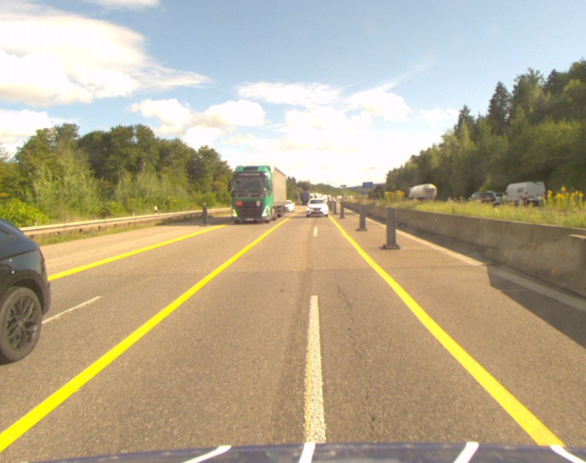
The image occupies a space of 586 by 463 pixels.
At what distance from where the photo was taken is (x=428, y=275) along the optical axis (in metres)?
9.83

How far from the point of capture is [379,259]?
12550mm

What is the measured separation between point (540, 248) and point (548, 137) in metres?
56.1

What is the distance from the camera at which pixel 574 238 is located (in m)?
8.91

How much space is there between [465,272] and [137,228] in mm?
22724

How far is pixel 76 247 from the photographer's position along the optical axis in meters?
18.7

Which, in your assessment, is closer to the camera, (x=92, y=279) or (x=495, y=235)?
(x=92, y=279)

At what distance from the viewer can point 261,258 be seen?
1361cm

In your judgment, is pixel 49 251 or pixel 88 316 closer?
pixel 88 316

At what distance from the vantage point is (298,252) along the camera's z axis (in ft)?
47.9

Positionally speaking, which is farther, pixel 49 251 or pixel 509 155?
pixel 509 155

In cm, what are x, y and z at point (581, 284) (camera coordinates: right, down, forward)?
(430, 78, 700)

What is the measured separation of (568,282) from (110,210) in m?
45.3

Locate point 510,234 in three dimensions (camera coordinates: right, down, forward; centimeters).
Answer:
(550, 5, 1187)

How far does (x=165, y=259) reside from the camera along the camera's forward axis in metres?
14.2

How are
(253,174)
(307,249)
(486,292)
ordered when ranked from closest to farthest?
1. (486,292)
2. (307,249)
3. (253,174)

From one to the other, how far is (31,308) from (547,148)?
2320 inches

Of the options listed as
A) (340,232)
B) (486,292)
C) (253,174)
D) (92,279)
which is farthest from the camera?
(253,174)

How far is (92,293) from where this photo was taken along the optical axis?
9341 millimetres

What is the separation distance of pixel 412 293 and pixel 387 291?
18.0 inches

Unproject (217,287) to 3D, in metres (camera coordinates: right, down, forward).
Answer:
(-1.39, 1.05, 9.32)

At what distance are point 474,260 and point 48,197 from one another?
167 ft

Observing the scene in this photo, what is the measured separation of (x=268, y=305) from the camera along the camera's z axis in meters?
7.70
